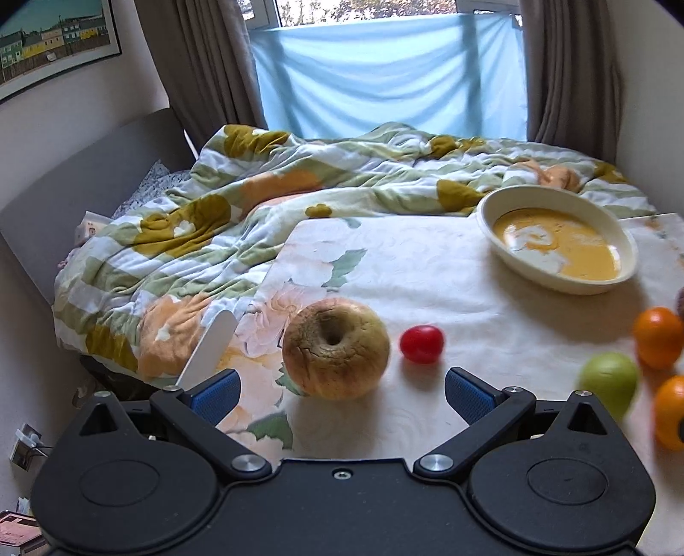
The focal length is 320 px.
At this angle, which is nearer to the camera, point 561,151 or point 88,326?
point 88,326

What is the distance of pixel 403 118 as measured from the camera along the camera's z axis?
133.6 cm

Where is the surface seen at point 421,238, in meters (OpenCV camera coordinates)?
(0.090, -0.070, 0.353)

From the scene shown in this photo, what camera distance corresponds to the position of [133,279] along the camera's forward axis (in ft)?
2.33

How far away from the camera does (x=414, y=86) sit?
3.999 feet

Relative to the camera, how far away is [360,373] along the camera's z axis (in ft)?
0.62

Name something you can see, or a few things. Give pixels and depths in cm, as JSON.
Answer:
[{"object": "wrinkled apple", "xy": [336, 354], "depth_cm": 19.0}]

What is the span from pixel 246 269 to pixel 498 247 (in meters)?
0.56

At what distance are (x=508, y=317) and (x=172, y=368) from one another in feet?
1.98

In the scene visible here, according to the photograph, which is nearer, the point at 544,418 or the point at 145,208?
the point at 544,418

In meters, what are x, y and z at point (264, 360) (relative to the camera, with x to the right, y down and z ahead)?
(-0.066, 0.052, 0.262)

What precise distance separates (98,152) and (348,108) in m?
1.15

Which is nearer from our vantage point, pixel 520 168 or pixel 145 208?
pixel 520 168

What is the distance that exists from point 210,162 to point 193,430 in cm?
112.2

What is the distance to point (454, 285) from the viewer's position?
28.8 cm

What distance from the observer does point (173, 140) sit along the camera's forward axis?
1267 millimetres

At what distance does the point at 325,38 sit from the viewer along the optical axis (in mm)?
1116

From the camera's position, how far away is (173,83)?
114.5 cm
